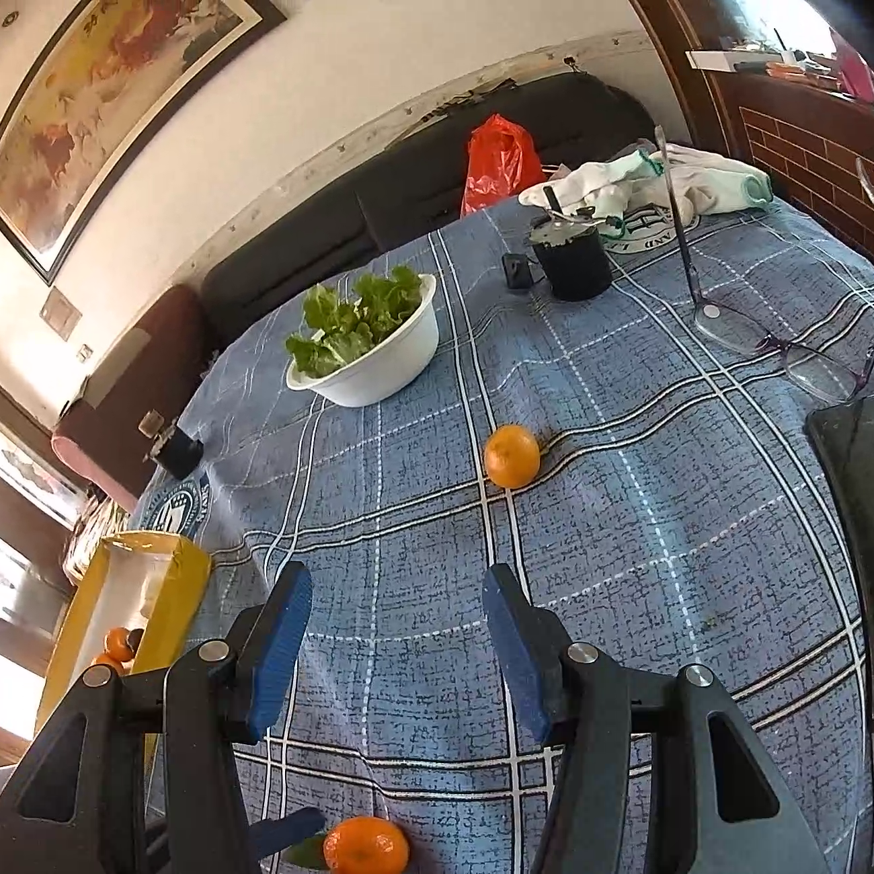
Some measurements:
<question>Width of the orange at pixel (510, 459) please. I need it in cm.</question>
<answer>3.1cm</answer>
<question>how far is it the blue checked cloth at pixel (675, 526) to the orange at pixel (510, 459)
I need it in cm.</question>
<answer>9.3cm</answer>
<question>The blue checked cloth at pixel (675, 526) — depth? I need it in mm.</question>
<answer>156mm</answer>
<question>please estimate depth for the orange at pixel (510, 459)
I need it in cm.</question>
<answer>21.1cm</answer>
